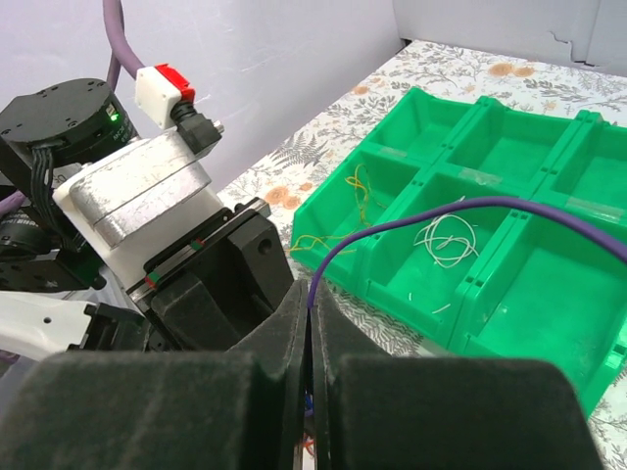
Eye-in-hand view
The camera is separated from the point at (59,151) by 18.0 centimeters.
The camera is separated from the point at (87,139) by 18.3 centimeters.
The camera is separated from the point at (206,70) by 66.7 centimeters.
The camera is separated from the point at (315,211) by 52.0 centimeters.
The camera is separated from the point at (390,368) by 3.3 centimeters.
